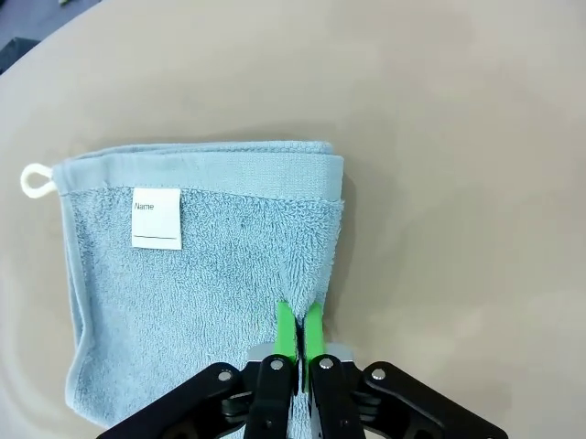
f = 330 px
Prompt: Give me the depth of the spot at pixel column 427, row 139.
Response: 14.6 centimetres

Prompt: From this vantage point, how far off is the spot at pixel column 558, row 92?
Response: 12.5 centimetres

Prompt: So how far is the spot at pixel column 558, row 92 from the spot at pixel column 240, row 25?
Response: 17.9 centimetres

